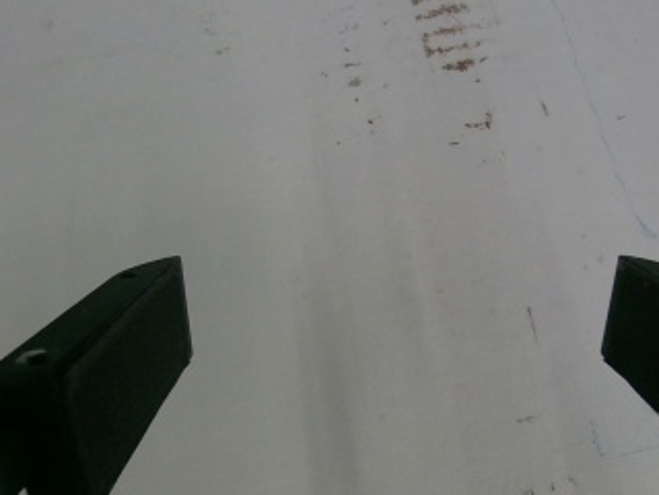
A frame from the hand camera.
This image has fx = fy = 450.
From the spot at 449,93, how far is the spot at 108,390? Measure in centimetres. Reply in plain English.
Measured point to point, the spot at 449,93 and the spot at 108,390 are 20.1 cm apart.

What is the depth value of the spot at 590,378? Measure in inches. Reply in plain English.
The spot at 590,378 lies at roughly 7.2 in from the camera.

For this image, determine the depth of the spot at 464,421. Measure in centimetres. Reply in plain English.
In this image, the depth of the spot at 464,421 is roughly 18.0 cm.

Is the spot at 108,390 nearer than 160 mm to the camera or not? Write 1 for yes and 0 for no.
1

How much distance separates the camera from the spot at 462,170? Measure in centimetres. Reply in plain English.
The z-distance from the camera to the spot at 462,170 is 20.8 cm.

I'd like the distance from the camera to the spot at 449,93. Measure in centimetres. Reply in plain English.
The depth of the spot at 449,93 is 21.8 cm.

